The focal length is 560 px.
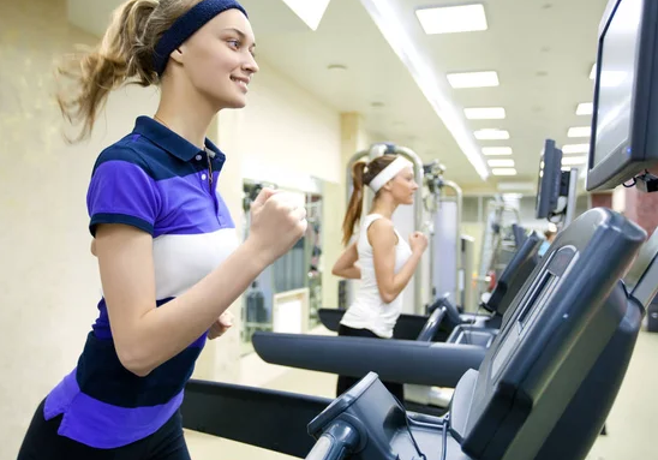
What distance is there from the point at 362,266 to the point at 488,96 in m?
5.21

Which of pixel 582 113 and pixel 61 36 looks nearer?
pixel 61 36

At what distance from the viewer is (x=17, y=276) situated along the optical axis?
247 centimetres

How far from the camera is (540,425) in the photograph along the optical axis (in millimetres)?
499

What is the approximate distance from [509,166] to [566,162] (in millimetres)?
1291

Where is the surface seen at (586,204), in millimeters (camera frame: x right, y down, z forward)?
(8531, -834, 18607)

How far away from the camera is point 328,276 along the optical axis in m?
6.87

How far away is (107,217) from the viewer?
81cm

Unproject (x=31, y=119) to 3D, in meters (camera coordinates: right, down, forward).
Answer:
(-1.32, -0.49, 2.53)

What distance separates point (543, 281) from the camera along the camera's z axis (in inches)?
24.5

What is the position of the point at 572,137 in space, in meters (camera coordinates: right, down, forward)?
(4.21, -1.60, 9.75)

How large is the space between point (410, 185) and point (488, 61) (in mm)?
3482

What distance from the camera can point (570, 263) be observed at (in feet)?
1.57

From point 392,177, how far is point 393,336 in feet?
2.54

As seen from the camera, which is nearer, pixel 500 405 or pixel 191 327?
pixel 500 405

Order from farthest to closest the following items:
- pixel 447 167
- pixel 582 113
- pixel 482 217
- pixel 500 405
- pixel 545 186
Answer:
1. pixel 482 217
2. pixel 447 167
3. pixel 582 113
4. pixel 545 186
5. pixel 500 405

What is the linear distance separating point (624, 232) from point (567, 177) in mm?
1998

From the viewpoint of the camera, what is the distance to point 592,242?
46 cm

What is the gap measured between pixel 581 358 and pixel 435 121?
7.68 metres

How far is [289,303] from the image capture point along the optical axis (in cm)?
580

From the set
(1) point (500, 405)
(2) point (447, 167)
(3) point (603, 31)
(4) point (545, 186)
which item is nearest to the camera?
(1) point (500, 405)

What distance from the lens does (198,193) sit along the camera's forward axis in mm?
994

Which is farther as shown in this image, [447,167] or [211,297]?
[447,167]
